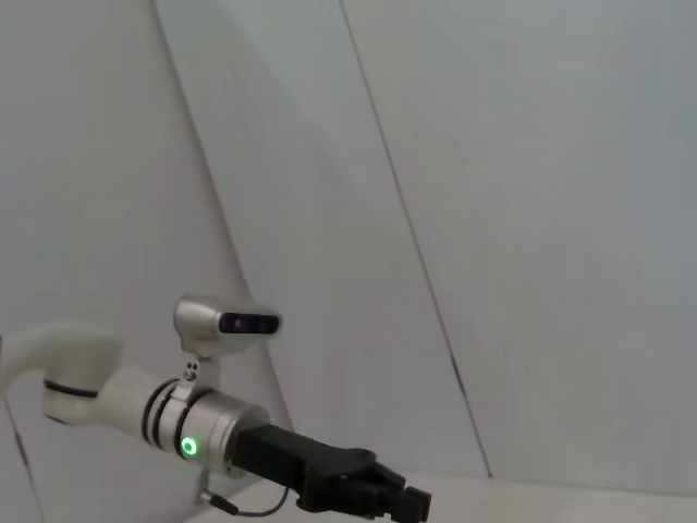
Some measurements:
Which one's nearer, the spot at pixel [312, 93] or the spot at pixel [156, 104]?
Answer: the spot at pixel [312, 93]
Estimate the camera's range to the spot at pixel [540, 26].
Answer: 0.632 metres
How far back from the spot at pixel [195, 438] is the spot at pixel [252, 121] along the optical axis?
Answer: 0.473 metres
Taking 0.6 metres as the threshold, is the spot at pixel [306, 52] beyond it from the camera? Return a boolean.
Answer: true
How far away does the spot at pixel [229, 48] sit from the point where this was shot?
Answer: 1.015 metres
I'm wondering how far the spot at pixel [156, 104] is from the spot at pixel [252, 121].
Answer: 0.202 metres
Estimate the distance that separates the spot at pixel [540, 26] and the spot at pixel [312, 93].
Answer: 0.355 metres
